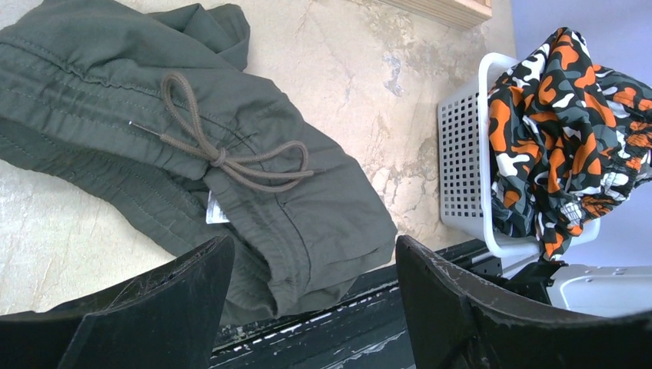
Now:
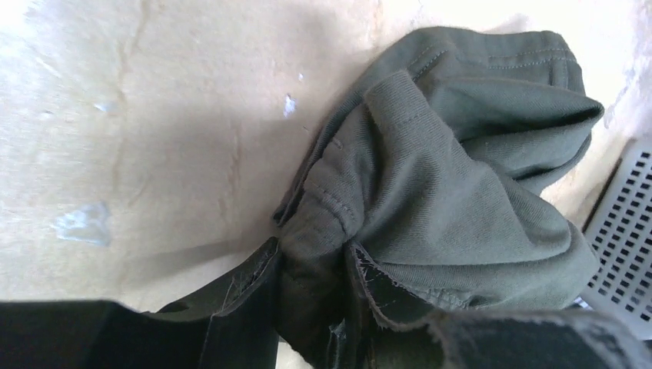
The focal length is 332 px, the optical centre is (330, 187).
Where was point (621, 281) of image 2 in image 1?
[463, 198]
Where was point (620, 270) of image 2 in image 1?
[460, 190]
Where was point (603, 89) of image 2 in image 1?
[371, 70]
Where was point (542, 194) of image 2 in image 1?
[358, 144]
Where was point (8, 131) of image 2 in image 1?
out of view
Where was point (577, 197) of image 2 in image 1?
[407, 149]
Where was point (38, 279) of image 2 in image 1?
out of view
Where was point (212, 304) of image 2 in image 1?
on the gripper
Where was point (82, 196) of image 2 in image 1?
out of view
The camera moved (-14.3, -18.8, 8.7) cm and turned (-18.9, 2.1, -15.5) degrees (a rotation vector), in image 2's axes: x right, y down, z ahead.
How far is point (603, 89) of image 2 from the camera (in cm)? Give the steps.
Same point in image 1: (371, 70)
Lens distortion: small
Corrected for the turn = (371, 70) rotated by (18.9, -2.1, 15.5) degrees = (417, -54)
Parallax in x = 417 - 603 = -186 px
Pixels from centre = 417 - 330 = 87 px
Depth = (focal length * move right - pixels from centre * move ahead) / parallax = (332 * (-14.3) - 87 * 8.7) / (-186) = (-4747.6 - 756.9) / (-186) = -5504.5 / (-186) = 29.6 cm
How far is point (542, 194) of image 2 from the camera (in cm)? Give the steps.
Same point in image 1: (358, 144)
Lens distortion: small
Corrected for the turn = (358, 144) rotated by (18.9, -2.1, 15.5) degrees = (375, 34)
Parallax in x = 375 - 542 = -167 px
Pixels from centre = 375 - 330 = 45 px
Depth = (focal length * move right - pixels from centre * move ahead) / parallax = (332 * (-14.3) - 45 * 8.7) / (-167) = (-4747.6 - 391.5) / (-167) = -5139.1 / (-167) = 30.8 cm
